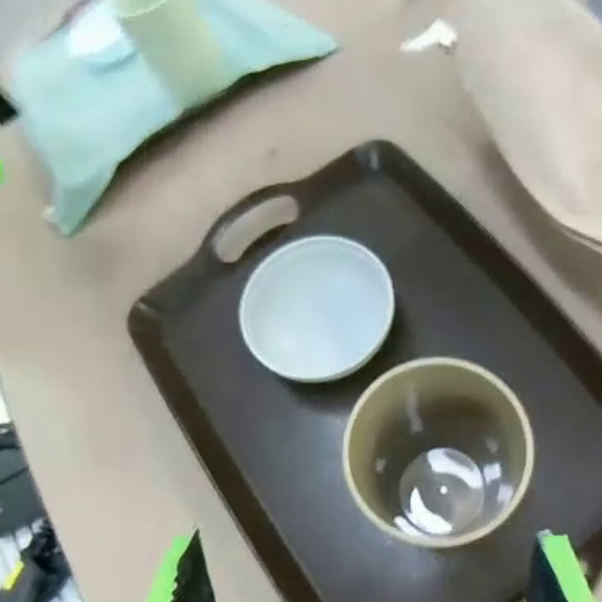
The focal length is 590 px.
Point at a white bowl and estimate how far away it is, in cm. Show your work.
Position in the image: (315, 309)
Endpoints: (284, 375), (351, 240)
Span in the image = √((351 − 284)² + (375 − 240)²) = 151 px
True span ≈ 11.3 cm
Distance = focal length × true span ÷ span in the image = 590 × 11.3 ÷ 151 = 44.2 cm
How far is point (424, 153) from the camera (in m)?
0.516
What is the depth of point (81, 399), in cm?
49.5
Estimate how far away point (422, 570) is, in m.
0.402
